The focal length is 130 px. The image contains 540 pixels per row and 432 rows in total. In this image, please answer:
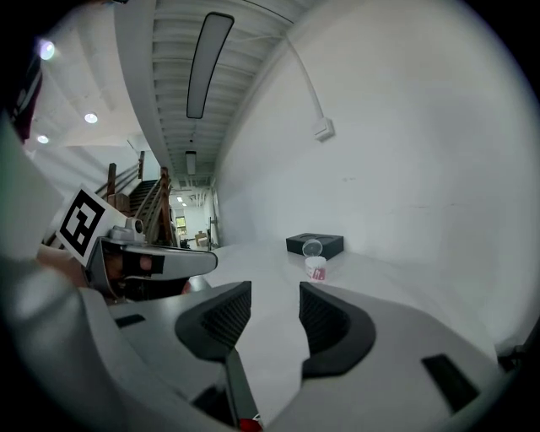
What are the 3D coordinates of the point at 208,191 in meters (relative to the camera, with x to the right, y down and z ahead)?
(-2.040, -0.813, 3.904)

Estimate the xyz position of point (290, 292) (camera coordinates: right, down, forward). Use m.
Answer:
(0.053, 0.203, 0.311)

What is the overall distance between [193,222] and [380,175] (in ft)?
15.57

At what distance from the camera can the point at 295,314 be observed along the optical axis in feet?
0.76

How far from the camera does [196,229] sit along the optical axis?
4007 millimetres

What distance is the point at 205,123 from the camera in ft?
5.62

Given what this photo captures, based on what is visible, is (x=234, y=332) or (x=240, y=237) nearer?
(x=234, y=332)

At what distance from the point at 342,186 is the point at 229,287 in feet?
1.88

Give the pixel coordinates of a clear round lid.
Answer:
(312, 247)

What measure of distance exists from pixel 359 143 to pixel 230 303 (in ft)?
2.02

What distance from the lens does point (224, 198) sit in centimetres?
235.1

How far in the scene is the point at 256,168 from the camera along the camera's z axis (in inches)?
45.28

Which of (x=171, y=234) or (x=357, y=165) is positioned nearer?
(x=357, y=165)

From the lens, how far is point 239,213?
170.4 cm

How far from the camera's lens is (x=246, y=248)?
80.2cm

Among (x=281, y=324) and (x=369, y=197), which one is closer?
(x=281, y=324)

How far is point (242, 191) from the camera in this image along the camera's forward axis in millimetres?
1513

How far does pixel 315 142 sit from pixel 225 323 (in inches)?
29.08
